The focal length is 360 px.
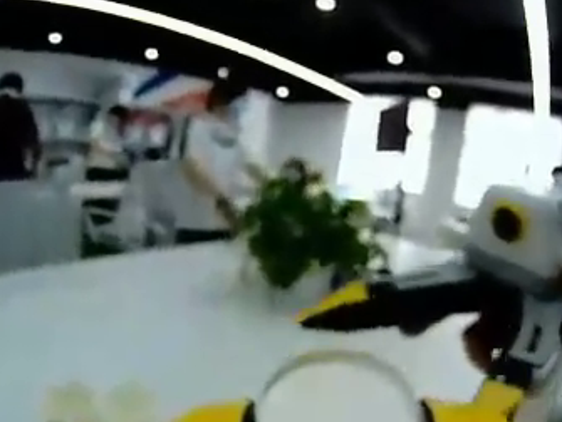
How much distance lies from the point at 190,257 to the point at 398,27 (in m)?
3.679

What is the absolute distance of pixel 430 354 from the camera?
65.5 cm

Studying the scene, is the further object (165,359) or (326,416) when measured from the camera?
(165,359)

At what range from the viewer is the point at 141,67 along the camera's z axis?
4963mm

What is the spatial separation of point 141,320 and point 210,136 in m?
1.255

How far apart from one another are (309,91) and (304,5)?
2.951 m

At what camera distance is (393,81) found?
4.993m

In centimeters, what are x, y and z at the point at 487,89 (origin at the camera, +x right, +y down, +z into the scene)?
(287.2, -183.9, 430.7)

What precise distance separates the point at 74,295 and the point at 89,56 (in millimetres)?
4864

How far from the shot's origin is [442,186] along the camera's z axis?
16.919ft

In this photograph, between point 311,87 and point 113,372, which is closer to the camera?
point 113,372

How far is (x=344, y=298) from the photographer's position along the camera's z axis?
0.234 m

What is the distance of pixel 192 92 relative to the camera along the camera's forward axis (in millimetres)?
5666

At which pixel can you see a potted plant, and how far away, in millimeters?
(296, 228), 782 millimeters

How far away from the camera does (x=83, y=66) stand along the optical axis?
13.868 ft

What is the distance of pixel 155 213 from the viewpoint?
2.282m

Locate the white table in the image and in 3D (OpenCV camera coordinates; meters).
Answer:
[175, 308], at (-0.245, 0.217, 0.769)

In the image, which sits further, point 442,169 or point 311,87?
point 311,87

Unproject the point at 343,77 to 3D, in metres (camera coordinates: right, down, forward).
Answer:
(0.933, -2.139, 5.363)
